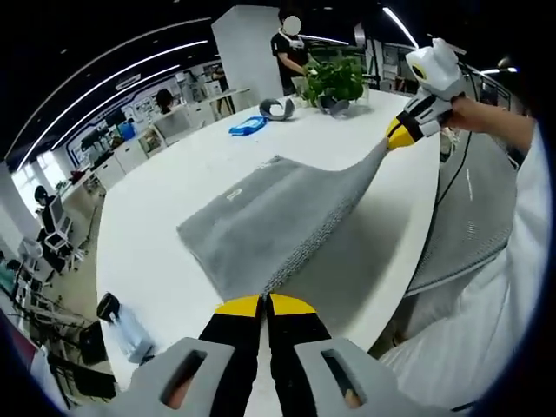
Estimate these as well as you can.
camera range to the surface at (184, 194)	49.1cm.
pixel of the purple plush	Purple plush not found.
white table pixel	(174, 261)
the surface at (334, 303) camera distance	22.0cm.
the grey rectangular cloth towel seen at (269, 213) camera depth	34.4cm.
